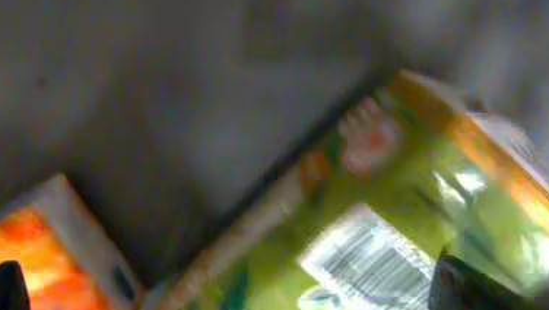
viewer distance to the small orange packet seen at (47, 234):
13.9 cm.
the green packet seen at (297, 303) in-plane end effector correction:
Right by 1.5 cm; down by 1.3 cm.
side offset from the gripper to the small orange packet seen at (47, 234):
Left by 5.4 cm.
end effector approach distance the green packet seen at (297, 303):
0.7 cm.
